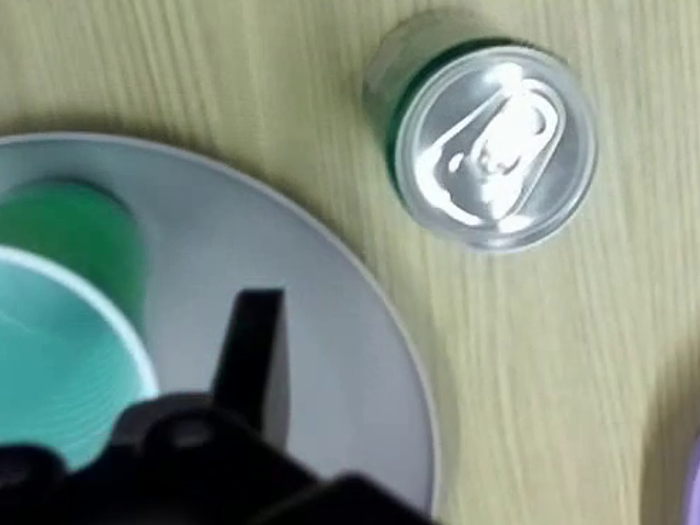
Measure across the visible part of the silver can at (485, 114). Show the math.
Physical size ≈ 5.2 cm
Opposite edges: (428, 226), (522, 43)
Apparent size = √((522 - 428)² + (226 - 43)²) = 206 px
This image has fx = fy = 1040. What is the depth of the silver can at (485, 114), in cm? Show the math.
Distance from the camera = focal length × physical size / apparent size = 1040 × 5.2 / 206 = 26.3 cm
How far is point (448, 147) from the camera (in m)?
0.264
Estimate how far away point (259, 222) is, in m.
0.369
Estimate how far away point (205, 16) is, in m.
0.356
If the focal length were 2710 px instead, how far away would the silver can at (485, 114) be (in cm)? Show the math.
Distance from the camera = focal length × physical size / apparent size = 2710 × 5.2 / 206 = 68.4 cm
